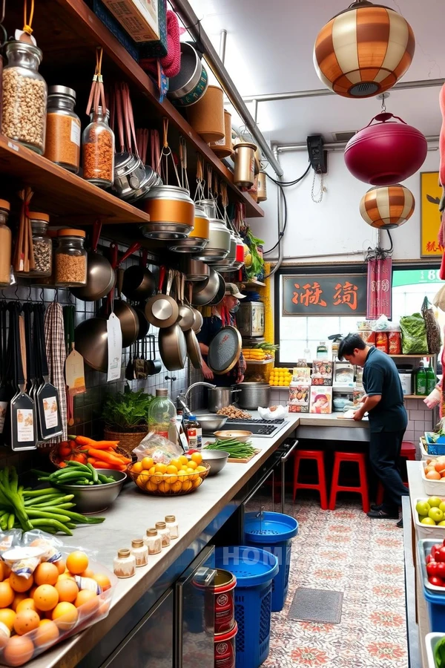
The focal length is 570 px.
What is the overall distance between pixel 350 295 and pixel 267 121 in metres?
2.08

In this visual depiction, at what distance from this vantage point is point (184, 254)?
154 inches

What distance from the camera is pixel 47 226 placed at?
2.20 m

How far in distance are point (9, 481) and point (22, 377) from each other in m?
0.39

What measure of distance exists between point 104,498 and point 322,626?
6.05ft

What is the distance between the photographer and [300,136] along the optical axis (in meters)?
6.29

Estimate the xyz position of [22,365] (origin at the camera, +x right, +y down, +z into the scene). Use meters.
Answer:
(-0.78, 0.12, 2.23)

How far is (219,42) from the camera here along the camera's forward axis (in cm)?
419

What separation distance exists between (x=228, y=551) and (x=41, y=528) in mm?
1400

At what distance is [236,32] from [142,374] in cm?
249

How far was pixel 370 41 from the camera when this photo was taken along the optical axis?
225cm

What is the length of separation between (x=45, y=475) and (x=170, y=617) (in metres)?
0.75

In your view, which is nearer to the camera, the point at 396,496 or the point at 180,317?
the point at 180,317

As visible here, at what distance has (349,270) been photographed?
6430 mm

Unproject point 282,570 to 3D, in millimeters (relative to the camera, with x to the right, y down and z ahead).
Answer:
(374, 1462, 3549)

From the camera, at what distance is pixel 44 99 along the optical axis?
182cm

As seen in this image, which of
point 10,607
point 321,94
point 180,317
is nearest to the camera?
point 10,607

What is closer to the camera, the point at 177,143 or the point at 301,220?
the point at 177,143

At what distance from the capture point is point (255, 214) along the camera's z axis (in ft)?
18.1

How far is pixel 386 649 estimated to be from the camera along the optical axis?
312cm

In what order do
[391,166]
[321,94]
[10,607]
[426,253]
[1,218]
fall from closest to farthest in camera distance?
[10,607] → [1,218] → [391,166] → [321,94] → [426,253]

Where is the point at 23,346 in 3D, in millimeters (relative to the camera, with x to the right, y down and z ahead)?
(-788, 48, 2270)

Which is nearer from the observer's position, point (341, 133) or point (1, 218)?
point (1, 218)
